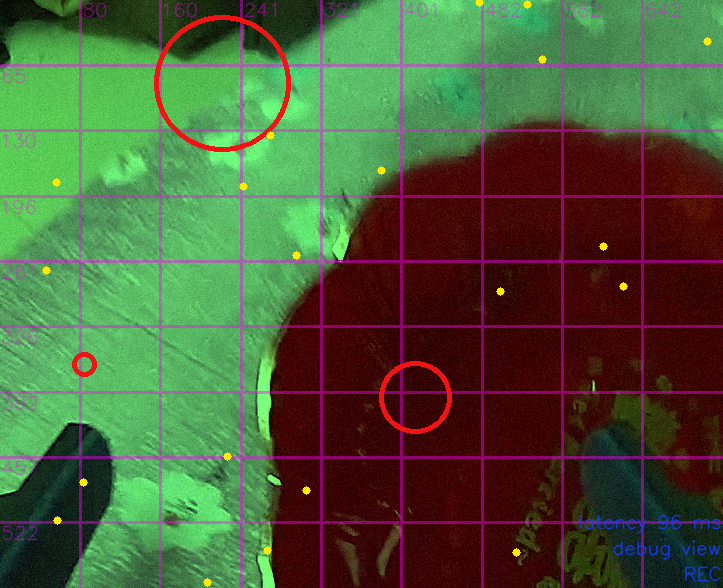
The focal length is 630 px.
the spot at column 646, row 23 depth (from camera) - 31 cm
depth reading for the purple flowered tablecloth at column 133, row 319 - 17 cm
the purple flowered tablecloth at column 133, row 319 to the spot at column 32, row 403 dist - 4 cm
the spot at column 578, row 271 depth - 18 cm
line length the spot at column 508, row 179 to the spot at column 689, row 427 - 9 cm
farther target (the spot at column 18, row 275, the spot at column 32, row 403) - the spot at column 18, row 275
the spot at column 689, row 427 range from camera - 17 cm
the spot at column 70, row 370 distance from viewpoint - 15 cm
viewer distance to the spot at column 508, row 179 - 17 cm
